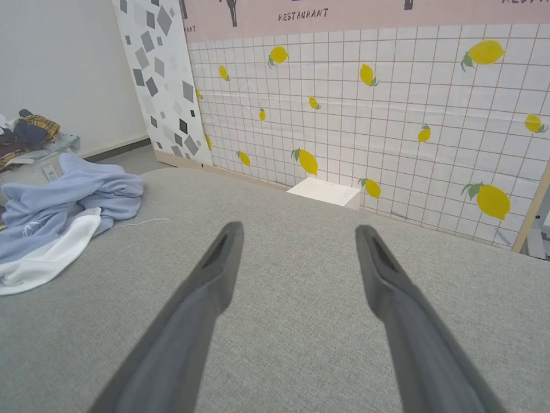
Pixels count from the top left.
Taking depth into account, pixel 546,370 and pixel 460,236 are 708mm apart.
Comparing pixel 508,396 and pixel 256,219, the more distant object is pixel 256,219.
With pixel 40,302 set to zero depth, pixel 460,236 sits at 495mm.
The camera is separated from pixel 546,370 by 201mm.
Depth-wise, of pixel 246,63 and pixel 116,114, the nearer is pixel 246,63.
